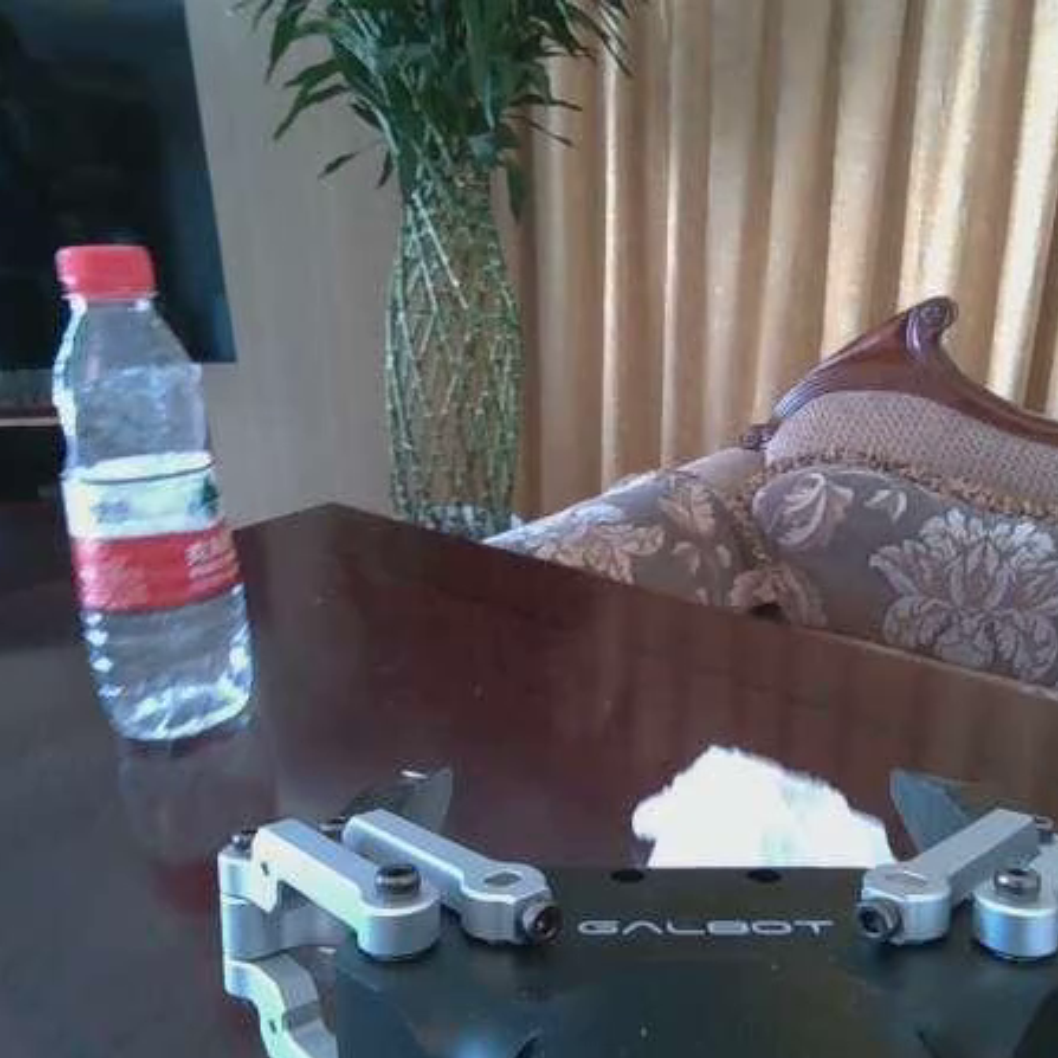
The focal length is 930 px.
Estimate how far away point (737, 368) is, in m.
2.430
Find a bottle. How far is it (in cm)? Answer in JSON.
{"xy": [152, 545], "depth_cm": 38.2}
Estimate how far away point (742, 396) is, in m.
2.456
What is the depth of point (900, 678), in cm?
47.0
